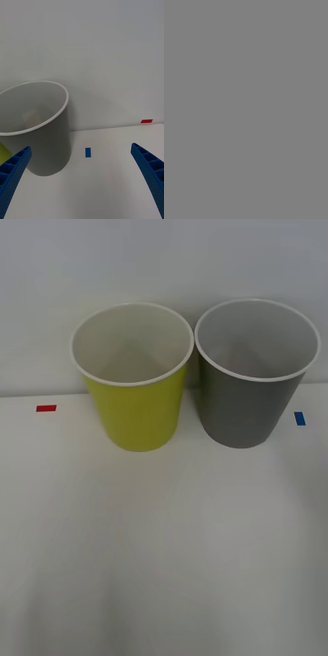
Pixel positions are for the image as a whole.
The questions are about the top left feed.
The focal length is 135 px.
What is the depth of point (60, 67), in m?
0.380
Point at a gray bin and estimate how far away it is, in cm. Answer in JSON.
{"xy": [51, 147], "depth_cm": 32.2}
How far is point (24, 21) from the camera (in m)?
0.307
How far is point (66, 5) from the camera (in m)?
0.292
